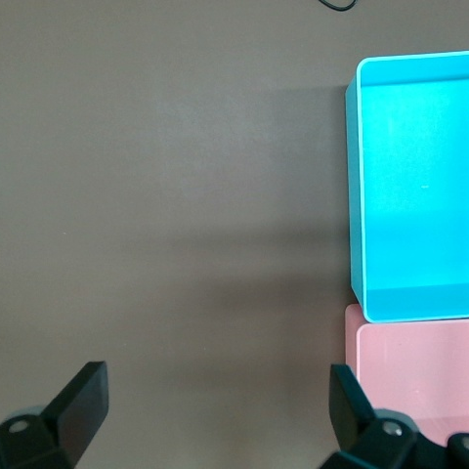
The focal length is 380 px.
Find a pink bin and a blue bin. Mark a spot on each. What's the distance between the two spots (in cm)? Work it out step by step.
Pink bin: at (461, 375), depth: about 59.6 cm
Blue bin: at (452, 131), depth: about 53.4 cm
Offset in the image plane: about 37.4 cm
Depth offset = 59.6 - 53.4 = 6.2 cm
Straight-line distance = sqrt(offset in the image plane^2 + depth offset^2) = sqrt(37.4^2 + 6.2^2) = 37.9 cm
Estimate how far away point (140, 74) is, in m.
0.53
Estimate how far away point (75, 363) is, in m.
0.60
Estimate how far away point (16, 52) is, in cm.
52.7
